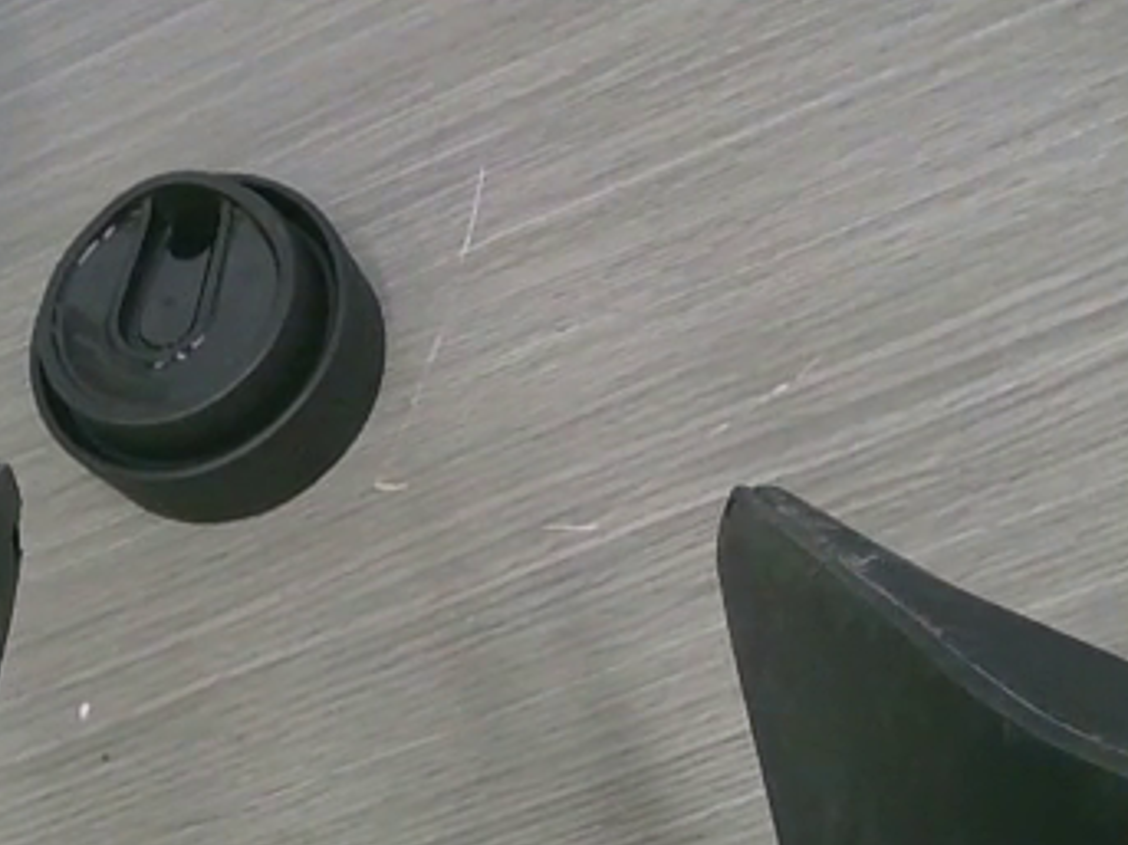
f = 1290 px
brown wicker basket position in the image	no brown wicker basket in this image
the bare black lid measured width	8.5 centimetres
